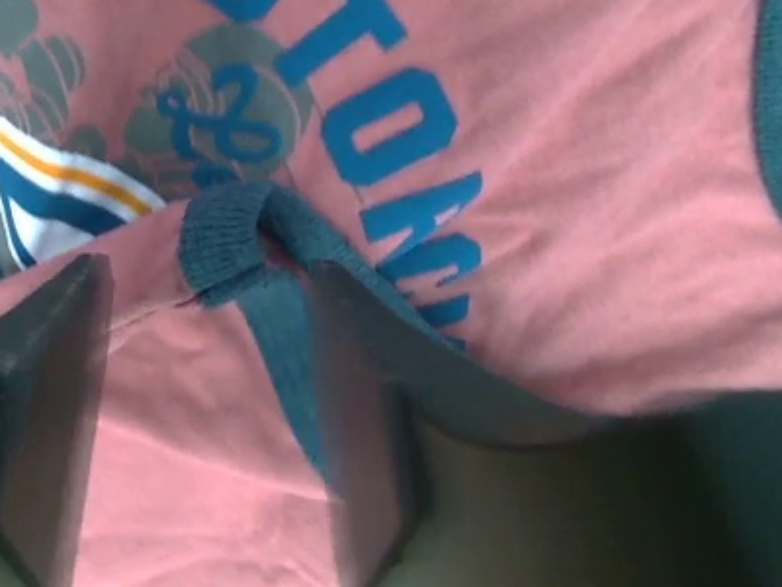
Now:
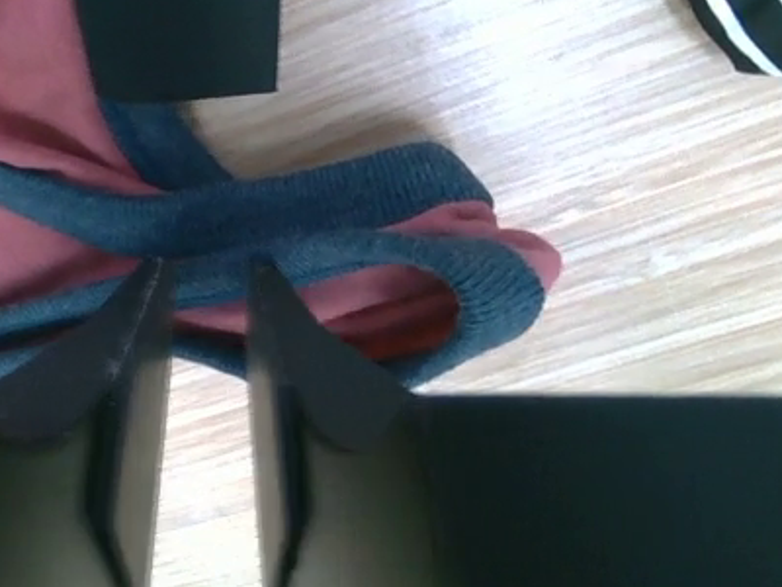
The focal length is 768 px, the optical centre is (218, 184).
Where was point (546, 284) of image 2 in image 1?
out of view
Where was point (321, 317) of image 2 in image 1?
on the gripper
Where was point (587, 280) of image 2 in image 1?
out of view
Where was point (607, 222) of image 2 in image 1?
out of view
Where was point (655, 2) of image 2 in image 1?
out of view
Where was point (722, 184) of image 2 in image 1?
out of view
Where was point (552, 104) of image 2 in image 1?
out of view
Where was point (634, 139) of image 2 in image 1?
out of view
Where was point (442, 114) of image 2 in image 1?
out of view
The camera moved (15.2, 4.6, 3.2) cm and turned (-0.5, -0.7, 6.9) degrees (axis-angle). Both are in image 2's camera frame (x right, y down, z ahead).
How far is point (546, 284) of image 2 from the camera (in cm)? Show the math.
In image 1: out of view, so can't triangulate
Depth by eye: about 14.0 cm
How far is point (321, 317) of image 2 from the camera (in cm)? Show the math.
In image 1: it moves with the camera, so can't triangulate
Depth by eye: about 10.9 cm
